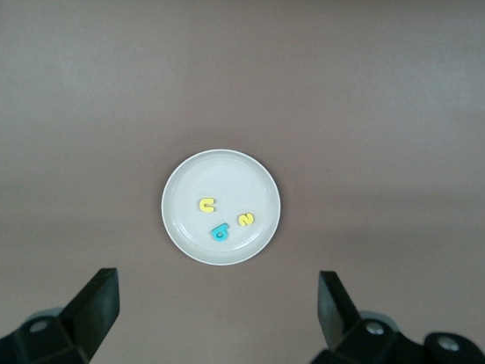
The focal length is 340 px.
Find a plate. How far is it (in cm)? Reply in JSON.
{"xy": [220, 200], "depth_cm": 58.5}
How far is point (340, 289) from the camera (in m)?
0.13
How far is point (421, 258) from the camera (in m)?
0.60
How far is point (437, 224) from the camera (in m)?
0.59
